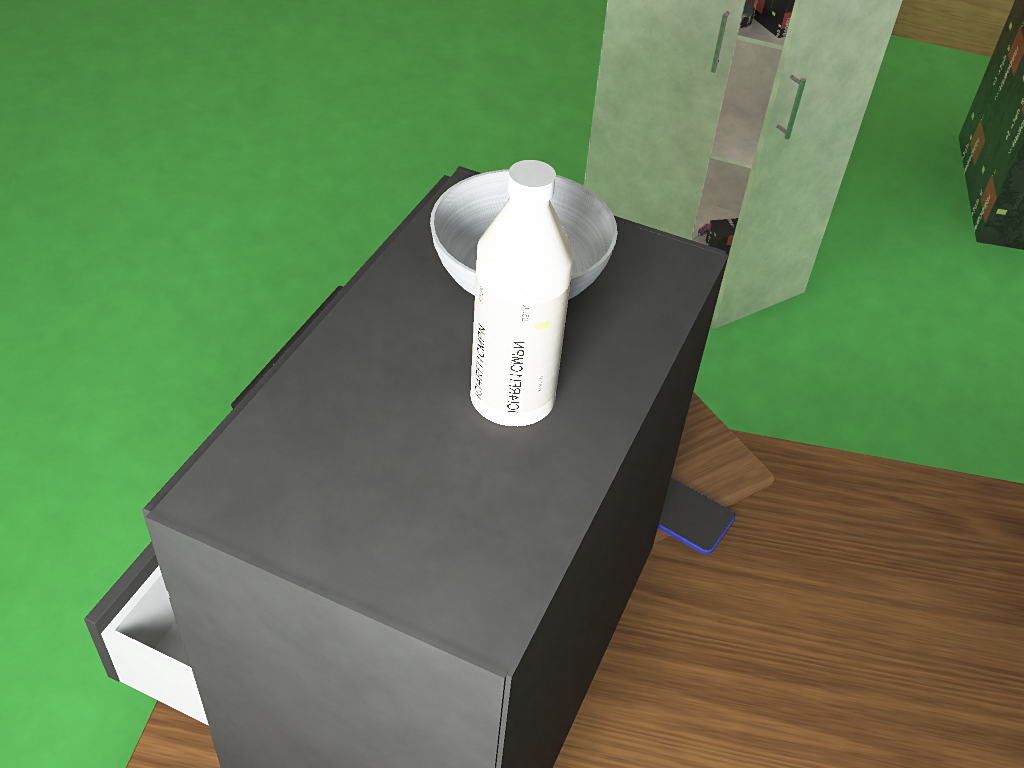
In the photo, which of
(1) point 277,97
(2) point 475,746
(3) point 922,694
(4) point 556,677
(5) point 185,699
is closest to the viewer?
(2) point 475,746

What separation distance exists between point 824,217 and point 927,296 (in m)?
0.402

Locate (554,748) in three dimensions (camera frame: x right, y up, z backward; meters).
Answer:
(0.041, -0.352, -1.039)

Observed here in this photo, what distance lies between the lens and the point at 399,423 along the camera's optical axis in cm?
80.1

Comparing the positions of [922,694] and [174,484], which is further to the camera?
[922,694]

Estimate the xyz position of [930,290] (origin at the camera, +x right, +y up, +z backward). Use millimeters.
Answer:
(1038, 232, -2669)

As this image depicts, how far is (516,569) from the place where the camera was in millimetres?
717

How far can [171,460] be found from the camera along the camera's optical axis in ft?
7.063

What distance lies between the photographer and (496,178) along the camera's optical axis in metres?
0.932

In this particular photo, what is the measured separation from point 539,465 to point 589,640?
0.934 ft

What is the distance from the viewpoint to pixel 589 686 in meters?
1.152

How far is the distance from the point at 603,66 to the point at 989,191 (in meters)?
1.114

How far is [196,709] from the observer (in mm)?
962

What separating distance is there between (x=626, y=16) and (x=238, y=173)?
3.686ft

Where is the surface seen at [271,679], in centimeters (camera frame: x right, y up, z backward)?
(-18.3, -22.4, -81.7)

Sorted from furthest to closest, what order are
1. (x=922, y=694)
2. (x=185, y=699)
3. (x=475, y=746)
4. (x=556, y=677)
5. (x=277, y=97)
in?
(x=277, y=97) > (x=922, y=694) > (x=185, y=699) > (x=556, y=677) > (x=475, y=746)

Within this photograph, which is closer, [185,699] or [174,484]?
[174,484]

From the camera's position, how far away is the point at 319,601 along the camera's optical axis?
699mm

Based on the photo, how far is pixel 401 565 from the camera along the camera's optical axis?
714 millimetres

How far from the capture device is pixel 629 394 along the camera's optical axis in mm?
836

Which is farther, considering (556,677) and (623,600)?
(623,600)

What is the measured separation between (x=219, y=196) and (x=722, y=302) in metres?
1.303

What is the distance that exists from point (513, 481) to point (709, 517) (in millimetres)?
601
